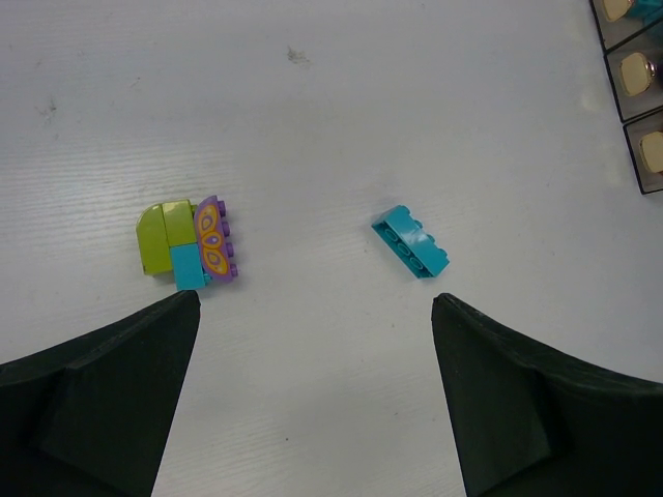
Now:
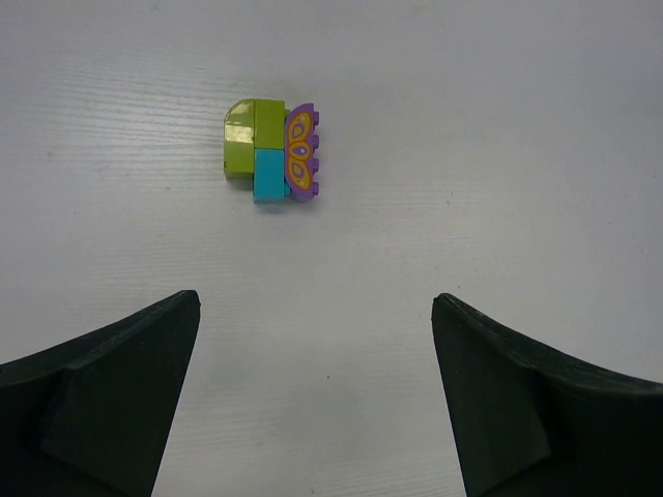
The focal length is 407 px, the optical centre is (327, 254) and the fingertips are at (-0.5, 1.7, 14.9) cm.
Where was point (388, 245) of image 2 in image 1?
[318, 304]
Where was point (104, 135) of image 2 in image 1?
[28, 262]
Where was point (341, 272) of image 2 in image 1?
[278, 339]
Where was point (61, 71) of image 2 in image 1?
out of view
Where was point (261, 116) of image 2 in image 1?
[170, 217]
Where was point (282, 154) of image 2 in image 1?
[196, 247]
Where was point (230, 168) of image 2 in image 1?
[150, 270]
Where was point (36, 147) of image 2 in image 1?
out of view
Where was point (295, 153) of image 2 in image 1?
[208, 243]
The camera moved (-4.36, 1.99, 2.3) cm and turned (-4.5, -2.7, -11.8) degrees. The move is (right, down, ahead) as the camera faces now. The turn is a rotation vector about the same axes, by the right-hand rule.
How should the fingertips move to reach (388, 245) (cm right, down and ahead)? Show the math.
Match in image 1: (318, 304)
Lens distortion: small
With the camera's turn undone = (318, 304) rotated by (4.5, 2.7, 11.8) degrees = (330, 271)
Parallax in x = 330 - 388 = -58 px
Pixels from centre = 330 - 327 = 3 px
Depth = (focal length * move right - pixels from centre * move ahead) / parallax = (407 * (-4.36) - 3 * 2.3) / (-58) = (-1774.52 - 6.9) / (-58) = -1781.42 / (-58) = 30.7 cm
Right of the camera = (x - centre x) * depth / focal length = (388 - 327) * 30.7 / 407 = 4.6 cm
Down from the camera = (y - centre y) * depth / focal length = (245 - 254) * 30.7 / 407 = -0.7 cm
From the fingertips = (right, down, depth) - fingertips = (4.6, -0.7, 30.7) - (-0.5, 1.7, 14.9) = (5.1, -2.4, 15.8) cm
Between the fingers? no
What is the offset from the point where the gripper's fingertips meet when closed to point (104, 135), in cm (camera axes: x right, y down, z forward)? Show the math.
Match in image 1: (28, 262)
Lens distortion: small
With the camera's turn undone = (28, 262) rotated by (4.5, 2.7, 11.8) degrees = (62, 173)
Parallax in x = 62 - 104 = -42 px
Pixels from centre = 62 - 327 = -265 px
Depth = (focal length * move right - pixels from centre * move ahead) / parallax = (407 * (-4.36) - (-265) * 2.3) / (-42) = (-1774.52 - (-609.5)) / (-42) = -1165.02 / (-42) = 27.7 cm
Right of the camera: about -15.5 cm
Down from the camera: about -8.2 cm
From the fingertips = (right, down, depth) - fingertips = (-15.5, -8.2, 27.7) - (-0.5, 1.7, 14.9) = (-15.0, -9.9, 12.8) cm
Between the fingers? no
